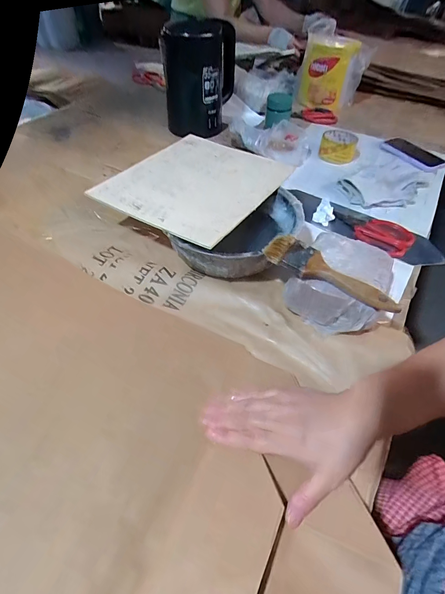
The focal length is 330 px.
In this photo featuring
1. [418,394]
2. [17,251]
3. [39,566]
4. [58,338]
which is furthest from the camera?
[17,251]

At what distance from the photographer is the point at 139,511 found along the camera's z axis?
11.33 inches

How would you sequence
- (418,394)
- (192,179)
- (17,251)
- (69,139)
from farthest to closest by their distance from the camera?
(69,139) > (192,179) > (17,251) > (418,394)

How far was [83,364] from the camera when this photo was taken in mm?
366

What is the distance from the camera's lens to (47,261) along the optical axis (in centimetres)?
49.2

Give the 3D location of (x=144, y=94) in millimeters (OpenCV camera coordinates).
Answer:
(-297, -764, 1246)

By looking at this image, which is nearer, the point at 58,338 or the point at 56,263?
the point at 58,338

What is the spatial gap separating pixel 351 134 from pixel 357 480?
32.84 inches

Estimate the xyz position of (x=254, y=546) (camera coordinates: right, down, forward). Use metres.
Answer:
(0.026, 0.203, 0.268)

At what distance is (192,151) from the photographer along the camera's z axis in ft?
2.14

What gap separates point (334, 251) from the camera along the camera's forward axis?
0.47 meters

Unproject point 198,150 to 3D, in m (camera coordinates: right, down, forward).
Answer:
(-0.049, -0.291, 0.656)

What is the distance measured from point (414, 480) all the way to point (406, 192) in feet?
1.74

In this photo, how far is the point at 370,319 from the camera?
1.359ft

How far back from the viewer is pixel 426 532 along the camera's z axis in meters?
0.31

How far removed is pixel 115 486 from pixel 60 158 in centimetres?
77.9

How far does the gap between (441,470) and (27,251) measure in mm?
670

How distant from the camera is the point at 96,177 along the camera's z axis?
73.8 centimetres

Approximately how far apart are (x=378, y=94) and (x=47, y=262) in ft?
4.46

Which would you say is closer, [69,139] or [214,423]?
[214,423]

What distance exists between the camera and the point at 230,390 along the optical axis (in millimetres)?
369

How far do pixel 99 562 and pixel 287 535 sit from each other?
15.6cm

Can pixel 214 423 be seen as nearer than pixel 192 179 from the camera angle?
Yes
